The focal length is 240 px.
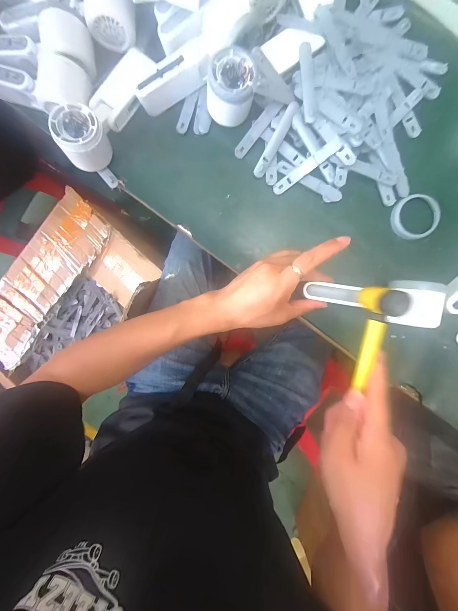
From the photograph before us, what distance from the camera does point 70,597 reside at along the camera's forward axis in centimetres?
16.9

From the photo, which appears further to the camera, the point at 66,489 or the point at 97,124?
the point at 97,124

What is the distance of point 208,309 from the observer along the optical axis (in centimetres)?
30.4

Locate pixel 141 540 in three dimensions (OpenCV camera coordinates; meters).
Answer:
(-0.097, 0.259, 0.266)

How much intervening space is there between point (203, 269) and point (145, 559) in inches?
16.73

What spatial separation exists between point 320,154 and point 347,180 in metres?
0.049

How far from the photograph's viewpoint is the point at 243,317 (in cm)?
29.6

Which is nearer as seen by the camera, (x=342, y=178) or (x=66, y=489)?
(x=66, y=489)

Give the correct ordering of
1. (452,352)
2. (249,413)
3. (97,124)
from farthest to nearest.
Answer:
1. (249,413)
2. (452,352)
3. (97,124)

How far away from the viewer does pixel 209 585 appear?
274 mm

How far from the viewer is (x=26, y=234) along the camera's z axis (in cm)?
70.2

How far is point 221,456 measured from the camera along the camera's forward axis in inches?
14.34

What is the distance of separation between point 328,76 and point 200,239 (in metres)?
0.254

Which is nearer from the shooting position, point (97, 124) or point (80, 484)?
point (80, 484)

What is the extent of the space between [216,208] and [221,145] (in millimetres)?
83

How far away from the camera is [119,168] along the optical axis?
339 mm

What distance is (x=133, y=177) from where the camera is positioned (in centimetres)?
34.1

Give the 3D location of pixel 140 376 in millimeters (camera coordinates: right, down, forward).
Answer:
(-175, 139, 474)

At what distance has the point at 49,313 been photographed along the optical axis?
599mm

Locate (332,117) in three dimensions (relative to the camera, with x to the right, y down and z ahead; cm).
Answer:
(12.8, -23.3, 29.8)

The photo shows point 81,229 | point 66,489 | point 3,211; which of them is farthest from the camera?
point 3,211

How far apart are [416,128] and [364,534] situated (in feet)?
1.535

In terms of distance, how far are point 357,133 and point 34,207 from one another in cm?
81.0
